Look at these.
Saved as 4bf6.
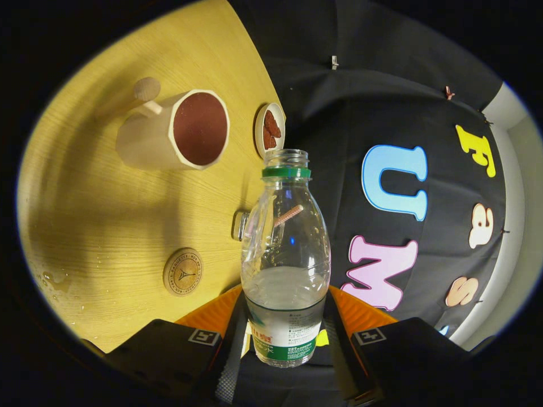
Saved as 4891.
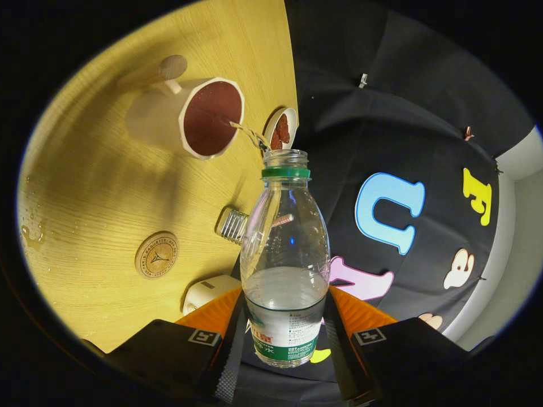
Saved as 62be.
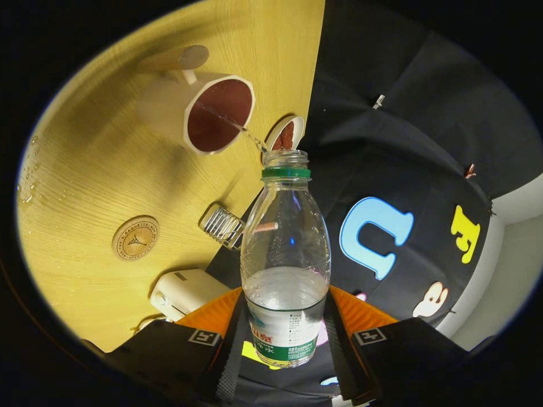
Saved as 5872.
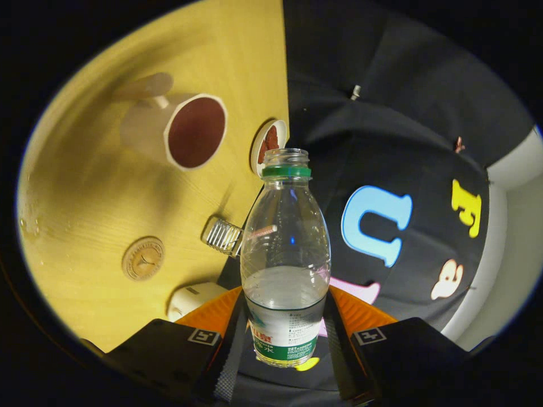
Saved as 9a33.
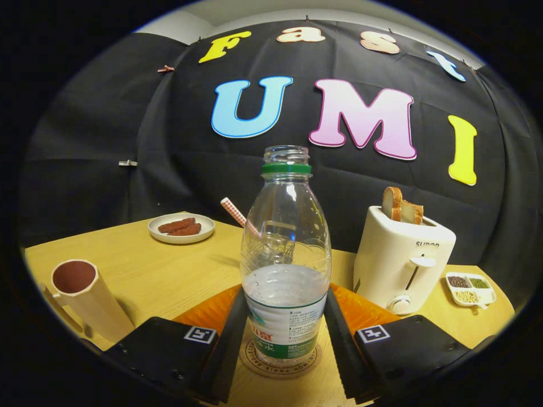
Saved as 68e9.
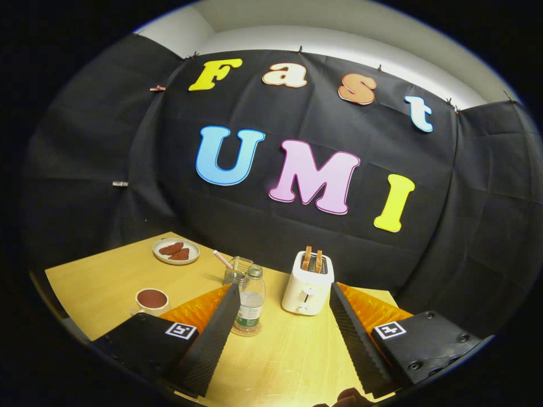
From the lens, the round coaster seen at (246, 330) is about 34.0 centimeters away.
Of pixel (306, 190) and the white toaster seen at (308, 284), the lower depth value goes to the white toaster seen at (308, 284).
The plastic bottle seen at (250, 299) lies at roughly 32.8 centimeters from the camera.
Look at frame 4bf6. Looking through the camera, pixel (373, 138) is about 63.9 centimeters away.
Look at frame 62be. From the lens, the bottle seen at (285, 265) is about 9.6 centimeters away.
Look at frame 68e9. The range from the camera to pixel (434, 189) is 66.2 centimeters.
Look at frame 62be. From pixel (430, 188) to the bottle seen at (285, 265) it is 97.2 centimeters.
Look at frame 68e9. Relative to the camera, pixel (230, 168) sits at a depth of 81.6 centimeters.
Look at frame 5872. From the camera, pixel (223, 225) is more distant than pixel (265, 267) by 32.9 centimeters.
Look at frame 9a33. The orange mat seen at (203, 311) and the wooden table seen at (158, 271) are 26.9 centimeters apart.
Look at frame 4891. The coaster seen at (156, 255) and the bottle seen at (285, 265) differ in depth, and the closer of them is the bottle.
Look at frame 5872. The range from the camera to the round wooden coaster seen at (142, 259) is 25.8 centimeters.
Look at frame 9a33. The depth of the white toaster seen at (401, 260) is 17.9 centimeters.
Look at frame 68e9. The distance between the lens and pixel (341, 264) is 77.3 centimeters.
